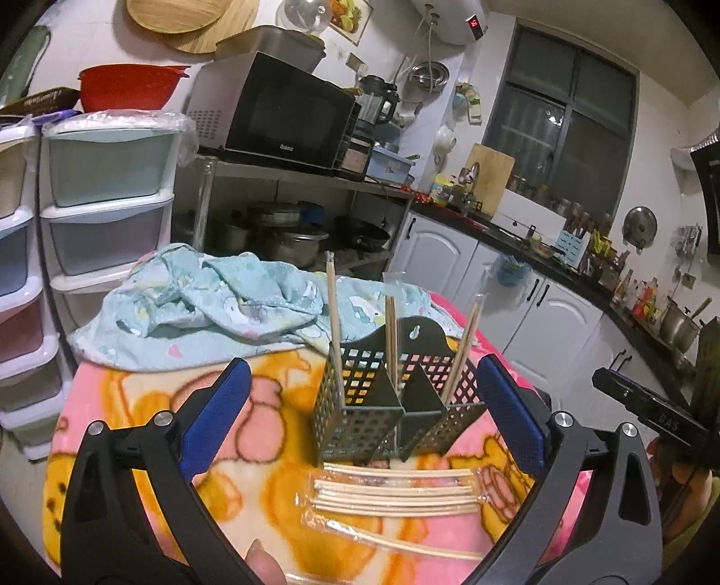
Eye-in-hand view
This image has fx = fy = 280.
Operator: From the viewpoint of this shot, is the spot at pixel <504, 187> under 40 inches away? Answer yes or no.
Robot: no
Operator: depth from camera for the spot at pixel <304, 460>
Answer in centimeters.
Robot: 25.4 centimeters
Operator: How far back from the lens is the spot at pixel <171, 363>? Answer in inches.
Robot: 11.4 inches
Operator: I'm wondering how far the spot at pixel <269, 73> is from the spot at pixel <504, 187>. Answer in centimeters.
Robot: 169.5 centimeters
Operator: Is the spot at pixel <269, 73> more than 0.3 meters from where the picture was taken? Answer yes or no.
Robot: yes
